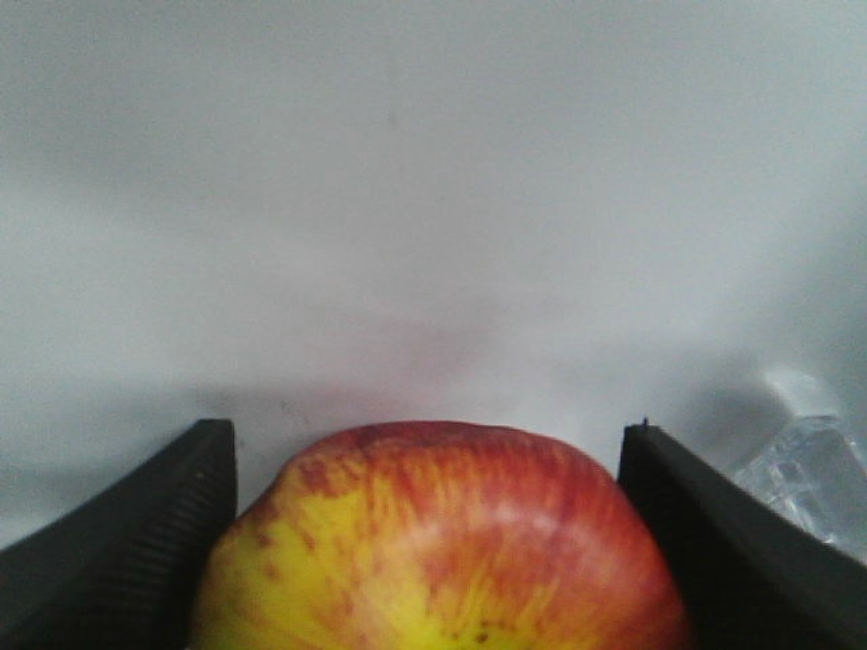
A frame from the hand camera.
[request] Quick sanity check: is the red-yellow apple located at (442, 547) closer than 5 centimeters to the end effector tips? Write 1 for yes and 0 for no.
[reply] 1
